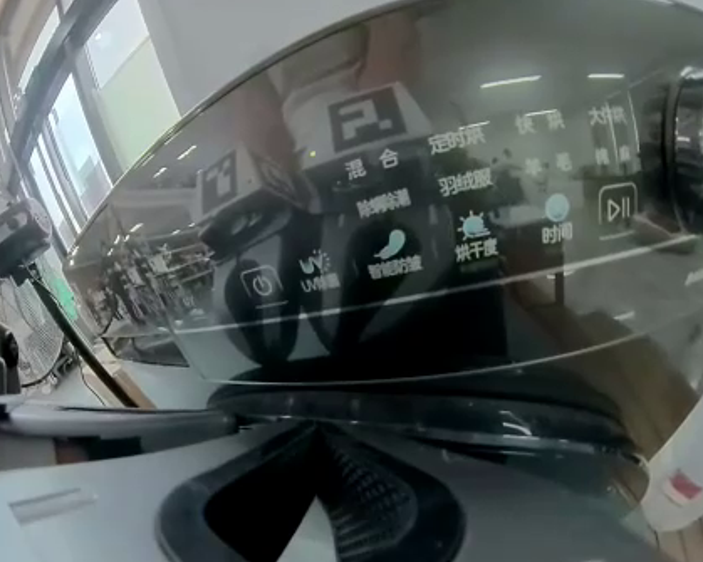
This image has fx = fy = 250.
<question>Tell me the distance from the camera to the spot at (114, 176). In inches, please.</question>
<answer>I'd estimate 47.7 in.</answer>
<question>Let me know whether the spot at (495, 270) is farther from the camera than 2 in.</question>
<answer>yes</answer>
<question>In terms of distance from the camera, does the spot at (145, 359) exceed the spot at (188, 361)?</question>
<answer>yes</answer>
<question>Which has more distance from the camera: the spot at (418, 185) or the spot at (160, 406)?</question>
<answer>The spot at (160, 406) lies farther out.</answer>
